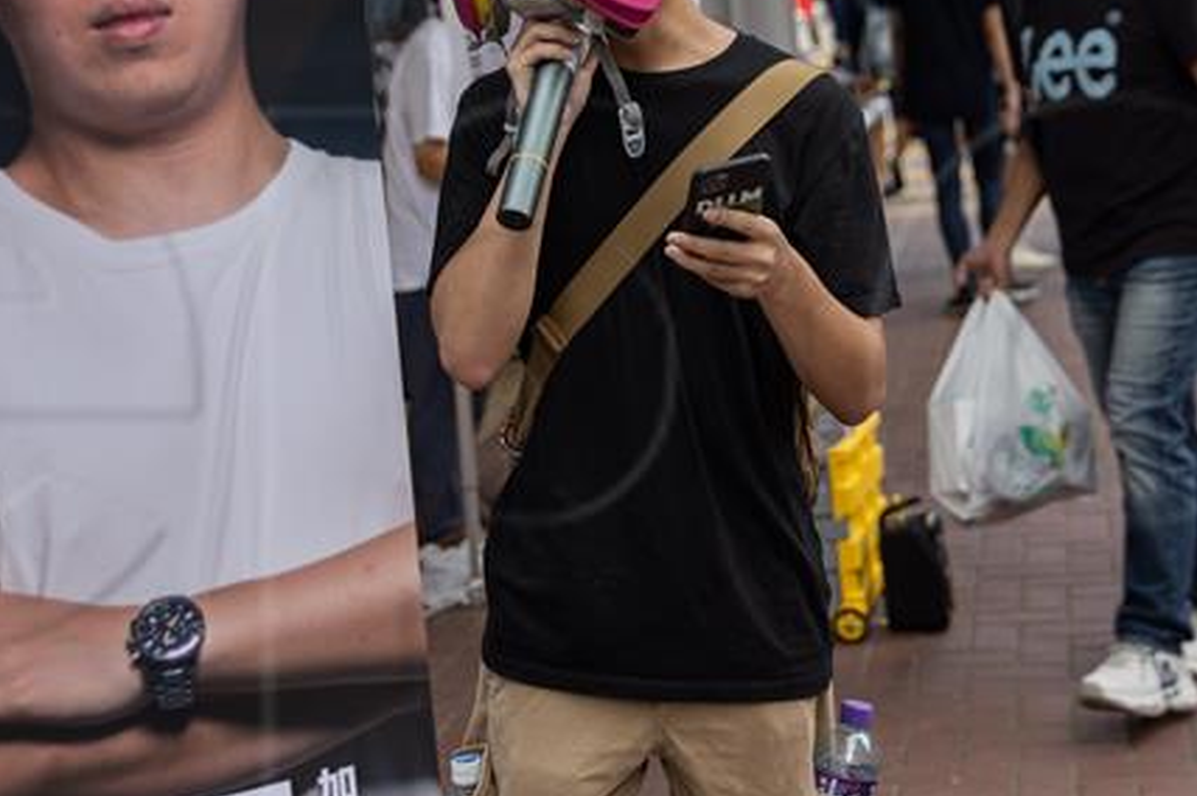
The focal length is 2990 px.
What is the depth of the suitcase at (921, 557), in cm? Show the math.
Edge pixels: (910, 496), (920, 634)
Real span ≈ 35.9 cm
Span in the image = √((920 − 910)² + (634 − 496)²) = 138 px
Distance = focal length × real span ÷ span in the image = 2990 × 35.9 ÷ 138 = 777.8 cm
